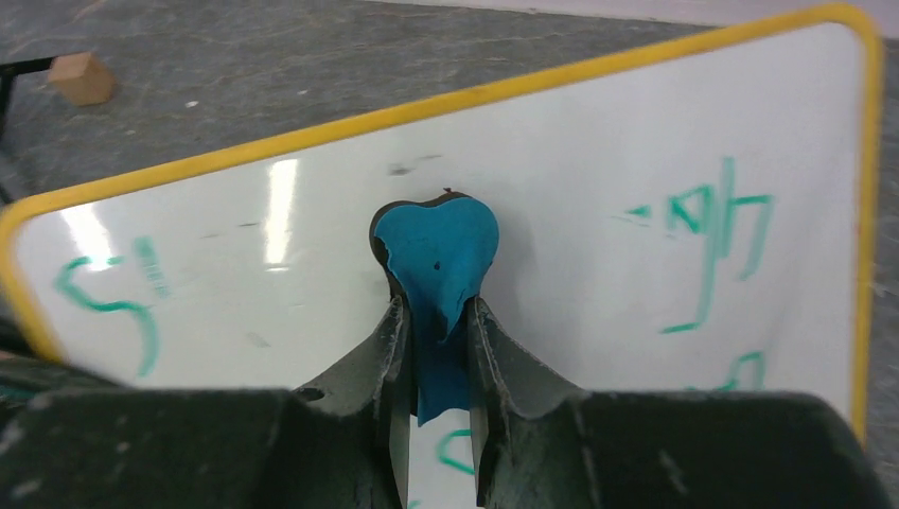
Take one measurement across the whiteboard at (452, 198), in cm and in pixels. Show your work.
Actual size ≈ 27.4 cm
Edges: (101, 180), (872, 220)
Size in the image = √((872 - 101)² + (220 - 180)²) = 772 px
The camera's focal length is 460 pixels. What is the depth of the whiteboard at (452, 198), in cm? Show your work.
Depth = focal length · actual size / size in the image = 460 · 27.4 / 772 = 16.3 cm
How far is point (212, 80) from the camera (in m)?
0.402
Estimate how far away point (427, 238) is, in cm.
13.3
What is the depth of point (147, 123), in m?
0.385
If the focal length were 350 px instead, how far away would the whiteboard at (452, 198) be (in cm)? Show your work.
Depth = focal length · actual size / size in the image = 350 · 27.4 / 772 = 12.4 cm
